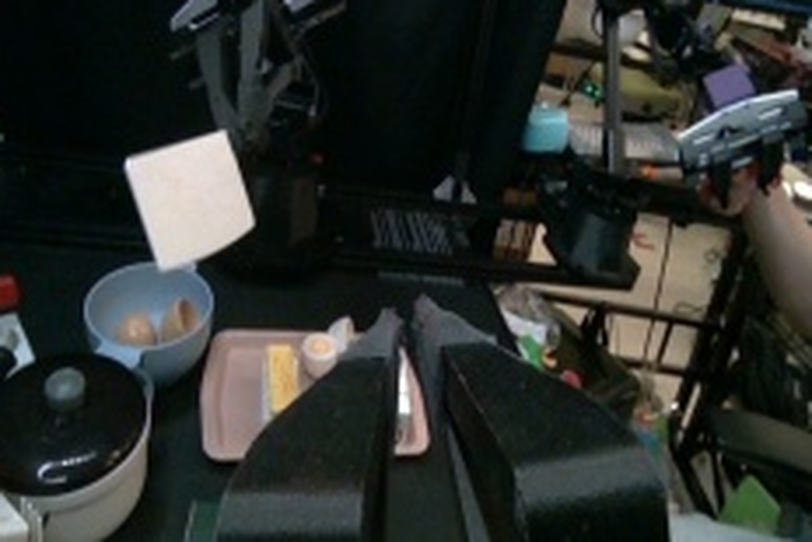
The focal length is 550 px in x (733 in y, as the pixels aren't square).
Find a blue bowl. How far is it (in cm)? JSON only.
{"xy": [148, 319], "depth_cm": 48.9}
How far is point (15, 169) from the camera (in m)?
0.641
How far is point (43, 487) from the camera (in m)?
0.320
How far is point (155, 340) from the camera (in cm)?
47.2
